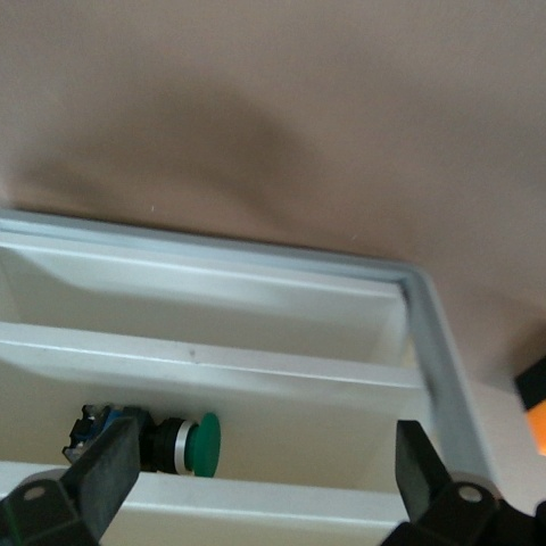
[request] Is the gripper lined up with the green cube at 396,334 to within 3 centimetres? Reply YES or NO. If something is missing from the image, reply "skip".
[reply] skip
